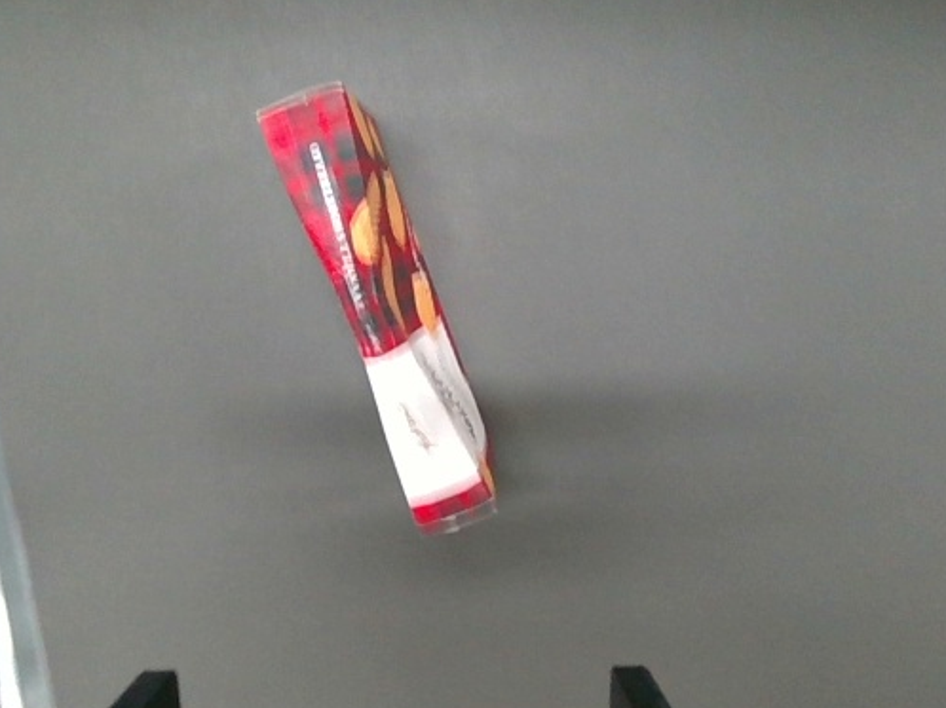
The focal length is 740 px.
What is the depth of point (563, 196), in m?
0.43
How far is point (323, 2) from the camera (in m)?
0.40
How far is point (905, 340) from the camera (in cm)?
44.4
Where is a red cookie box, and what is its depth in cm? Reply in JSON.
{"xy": [378, 306], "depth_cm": 34.3}
